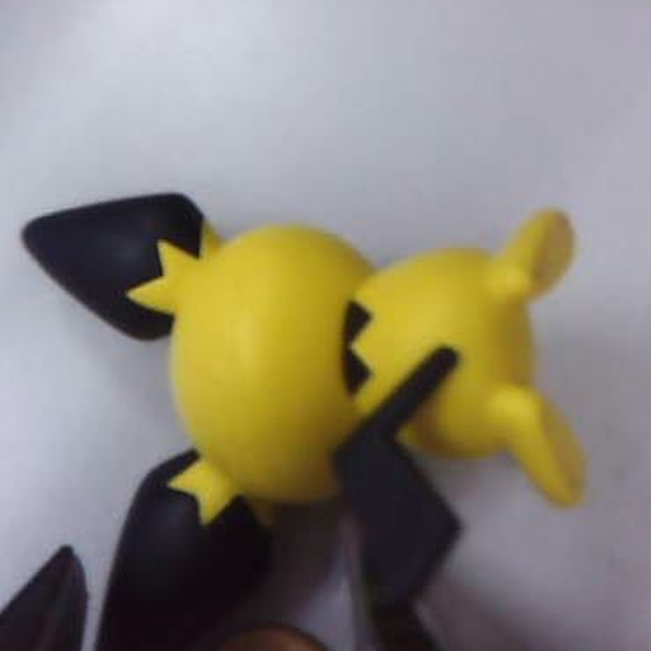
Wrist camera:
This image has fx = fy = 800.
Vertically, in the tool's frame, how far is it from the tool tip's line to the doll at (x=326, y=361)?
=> 1.0 in up.
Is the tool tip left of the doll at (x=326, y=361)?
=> Yes.
